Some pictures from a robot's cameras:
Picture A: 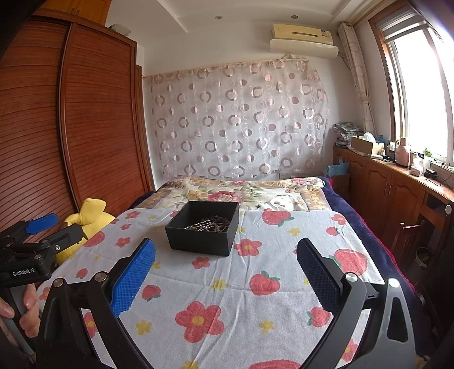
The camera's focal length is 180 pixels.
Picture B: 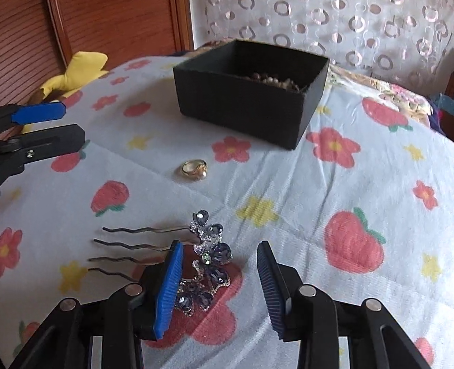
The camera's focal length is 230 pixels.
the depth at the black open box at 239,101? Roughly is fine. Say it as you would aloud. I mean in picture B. Eighteen centimetres.
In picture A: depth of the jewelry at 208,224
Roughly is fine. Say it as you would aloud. Thirty-eight centimetres.
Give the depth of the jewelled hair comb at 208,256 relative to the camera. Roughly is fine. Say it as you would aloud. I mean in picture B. Eleven centimetres.
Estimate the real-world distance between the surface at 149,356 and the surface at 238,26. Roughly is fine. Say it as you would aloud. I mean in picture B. Two hundred twenty-nine centimetres.
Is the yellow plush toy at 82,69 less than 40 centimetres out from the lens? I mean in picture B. No.
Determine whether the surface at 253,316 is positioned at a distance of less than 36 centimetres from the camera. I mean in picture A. Yes.
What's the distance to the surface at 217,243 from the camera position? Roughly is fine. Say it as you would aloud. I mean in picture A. Thirty-one centimetres.
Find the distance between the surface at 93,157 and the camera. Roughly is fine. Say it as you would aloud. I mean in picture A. Eighty-two centimetres.
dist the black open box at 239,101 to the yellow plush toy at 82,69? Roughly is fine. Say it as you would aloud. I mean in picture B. Sixty-two centimetres.
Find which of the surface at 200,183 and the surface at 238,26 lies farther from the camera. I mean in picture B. The surface at 238,26.
